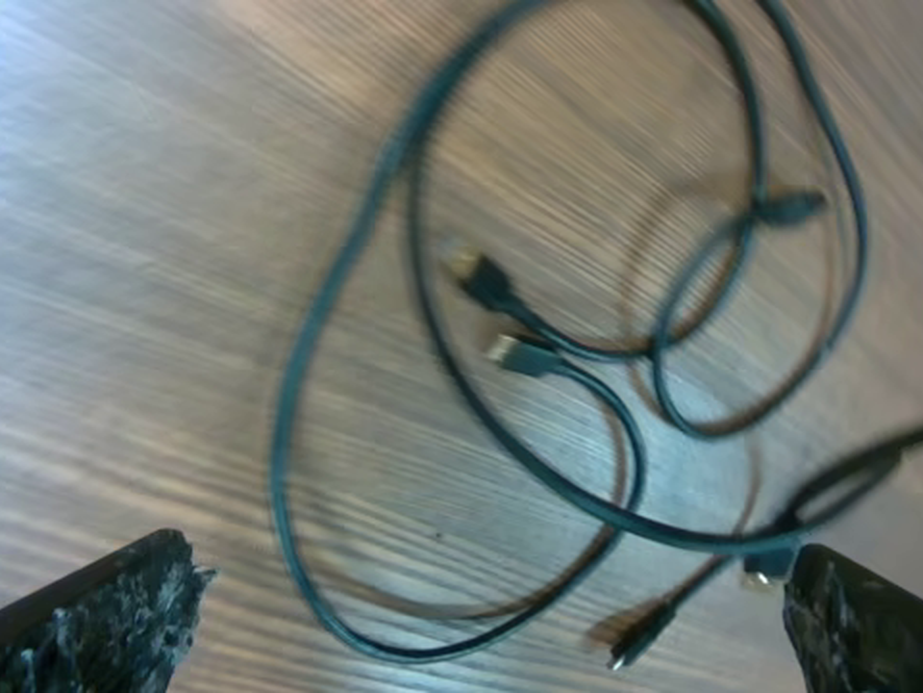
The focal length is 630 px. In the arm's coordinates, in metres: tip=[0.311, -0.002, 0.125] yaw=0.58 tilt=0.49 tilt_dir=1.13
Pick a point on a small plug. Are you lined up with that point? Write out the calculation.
Small plug: pixel (522, 355)
Spot straight below the gripper: (331, 367)
Offset right in the picture: about 0.072 m
Offset up in the picture: about 0.000 m
Picture right, in the arm's axes = (cos(yaw), sin(yaw)) = (cos(0.58), sin(0.58)) = (0.836, 0.548)
Picture up, in the arm's axes = (-sin(yaw), cos(yaw)) = (-0.548, 0.836)
Move = offset right * picture right + offset up * picture up = 0.072 * (0.836, 0.548) + 0.000 * (-0.548, 0.836) = (0.060, 0.039) m
Target = tip + move = (0.311, -0.002) + (0.060, 0.039) = (0.371, 0.037) m
Length of the move = sqrt(0.060^2 + 0.039^2) = 0.072 m
Lined up (within 0.02 m)? 0.072 >= 0.02, so no
